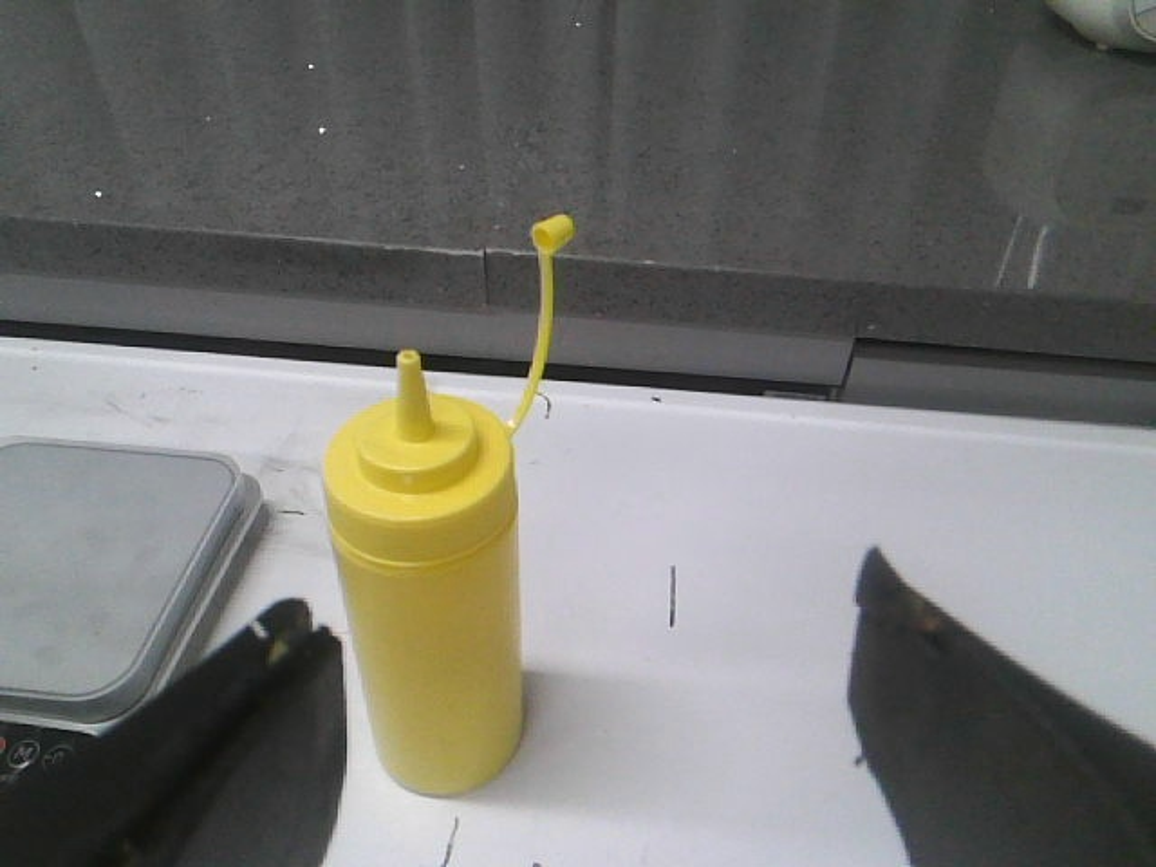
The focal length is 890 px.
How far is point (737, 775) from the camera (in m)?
0.371
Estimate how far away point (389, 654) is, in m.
0.299
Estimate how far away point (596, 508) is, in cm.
48.6
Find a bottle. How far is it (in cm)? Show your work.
Location: (419, 468)
Edge pixels: (325, 487), (517, 507)
Apparent span = √((517 − 325)² + (507 − 487)²) = 193 px
Physical span ≈ 6.1 cm
Distance = focal length × physical span / apparent span = 890 × 6.1 / 193 = 28.1 cm
